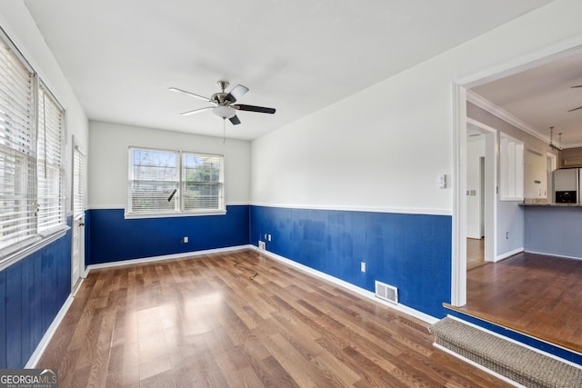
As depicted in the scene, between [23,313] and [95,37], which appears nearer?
[23,313]

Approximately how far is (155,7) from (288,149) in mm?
3264

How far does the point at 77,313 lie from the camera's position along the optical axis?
2.81 metres

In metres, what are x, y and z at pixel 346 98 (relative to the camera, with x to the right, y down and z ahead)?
(0.80, -1.39, 3.64)

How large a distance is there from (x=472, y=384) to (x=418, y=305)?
0.96m

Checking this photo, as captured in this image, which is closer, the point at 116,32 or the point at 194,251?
the point at 116,32

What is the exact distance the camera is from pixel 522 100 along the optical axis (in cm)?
356

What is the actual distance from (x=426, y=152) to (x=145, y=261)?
528 cm

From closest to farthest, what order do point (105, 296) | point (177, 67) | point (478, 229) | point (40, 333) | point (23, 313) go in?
point (23, 313) → point (40, 333) → point (177, 67) → point (105, 296) → point (478, 229)

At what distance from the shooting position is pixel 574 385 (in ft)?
5.21

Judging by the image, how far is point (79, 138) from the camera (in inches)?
149

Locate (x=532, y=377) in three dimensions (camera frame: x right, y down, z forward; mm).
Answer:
(1620, 1232, 1674)

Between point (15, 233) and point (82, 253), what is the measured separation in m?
2.92

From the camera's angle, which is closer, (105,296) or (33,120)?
(33,120)

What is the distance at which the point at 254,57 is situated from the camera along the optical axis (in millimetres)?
2578

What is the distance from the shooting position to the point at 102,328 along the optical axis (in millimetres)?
2498

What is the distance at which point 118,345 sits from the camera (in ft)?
7.25

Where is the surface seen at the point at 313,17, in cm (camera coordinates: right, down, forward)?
(18, -142, 201)

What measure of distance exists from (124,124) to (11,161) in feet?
12.2

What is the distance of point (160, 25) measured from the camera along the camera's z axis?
2094 mm

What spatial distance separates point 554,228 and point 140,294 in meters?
6.93

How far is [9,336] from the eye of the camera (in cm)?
159

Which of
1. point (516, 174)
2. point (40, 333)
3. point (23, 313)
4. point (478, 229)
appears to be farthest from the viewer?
point (478, 229)
